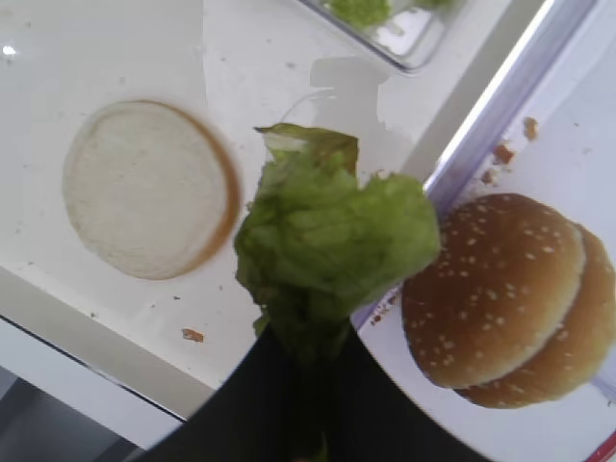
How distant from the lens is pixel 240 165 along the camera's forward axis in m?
0.248

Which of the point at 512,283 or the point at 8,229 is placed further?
the point at 8,229

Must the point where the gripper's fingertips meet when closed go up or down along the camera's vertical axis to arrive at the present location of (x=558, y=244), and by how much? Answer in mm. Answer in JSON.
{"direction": "up", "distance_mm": 23}

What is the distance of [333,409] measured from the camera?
2.94 inches

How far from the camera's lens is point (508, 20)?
0.219 meters

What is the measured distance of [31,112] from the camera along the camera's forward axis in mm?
251

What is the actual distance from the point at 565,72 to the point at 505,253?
0.109 m

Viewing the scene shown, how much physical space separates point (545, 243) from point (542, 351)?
0.140 feet

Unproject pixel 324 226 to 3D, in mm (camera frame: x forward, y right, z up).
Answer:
(92, 3, -2)

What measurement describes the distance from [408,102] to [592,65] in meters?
0.086

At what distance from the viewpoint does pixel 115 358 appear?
275 mm

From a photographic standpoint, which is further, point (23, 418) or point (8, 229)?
point (23, 418)

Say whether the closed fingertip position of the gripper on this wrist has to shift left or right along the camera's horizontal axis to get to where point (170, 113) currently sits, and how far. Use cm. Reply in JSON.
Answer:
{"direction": "left", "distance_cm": 6.9}

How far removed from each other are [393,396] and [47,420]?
43.9 cm

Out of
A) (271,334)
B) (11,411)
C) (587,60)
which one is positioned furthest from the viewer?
(11,411)

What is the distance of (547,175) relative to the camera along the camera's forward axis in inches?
9.37

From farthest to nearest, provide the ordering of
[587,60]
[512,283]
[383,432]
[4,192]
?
[4,192] → [587,60] → [512,283] → [383,432]

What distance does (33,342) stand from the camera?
294 mm

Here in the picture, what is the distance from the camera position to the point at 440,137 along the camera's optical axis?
23.6 cm

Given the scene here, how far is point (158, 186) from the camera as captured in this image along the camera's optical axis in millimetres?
244

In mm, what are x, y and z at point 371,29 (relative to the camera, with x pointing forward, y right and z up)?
(223, 28, 88)

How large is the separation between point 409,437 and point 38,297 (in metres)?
0.273

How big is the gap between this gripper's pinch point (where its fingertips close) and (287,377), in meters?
0.035

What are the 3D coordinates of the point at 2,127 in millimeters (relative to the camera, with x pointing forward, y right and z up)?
(255, -166, 48)

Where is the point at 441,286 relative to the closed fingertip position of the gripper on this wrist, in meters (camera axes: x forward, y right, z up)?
(0.064, 0.051, 0.006)

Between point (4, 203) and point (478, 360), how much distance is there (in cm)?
26.0

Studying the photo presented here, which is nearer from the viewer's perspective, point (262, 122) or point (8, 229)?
point (262, 122)
